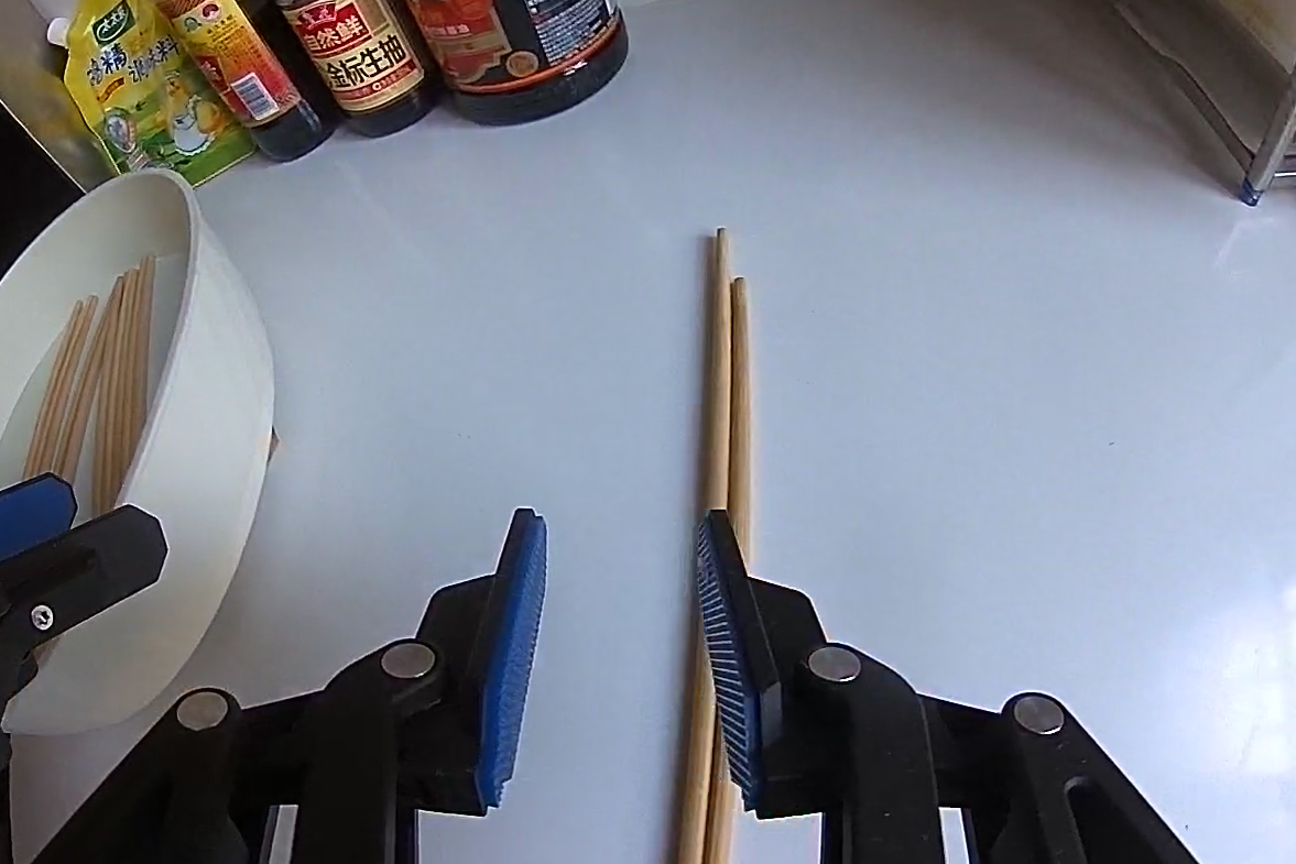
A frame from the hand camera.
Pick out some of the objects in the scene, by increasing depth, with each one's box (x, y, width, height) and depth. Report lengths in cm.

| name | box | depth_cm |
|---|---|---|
| wooden chopstick | [54, 280, 69, 203] | 26.6 |
| wooden chopstick | [22, 295, 75, 184] | 28.0 |

